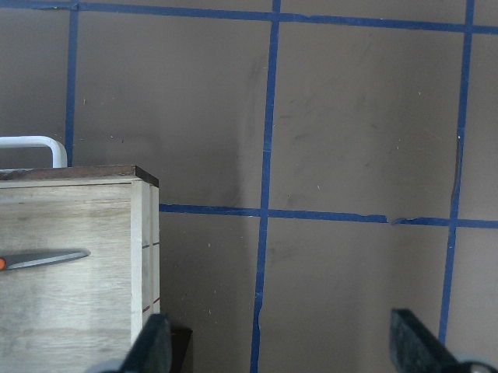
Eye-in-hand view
(1) Before grasping the white bar handle, does the gripper need to go left? Write 1 for yes and 0 for no.
Solution: 1
(2) vertical offset of the white bar handle from the tool axis in the gripper's own frame?
Solution: 82 mm up.
(3) From where this photo was taken, how far away is the white bar handle?
Solution: 317 mm.
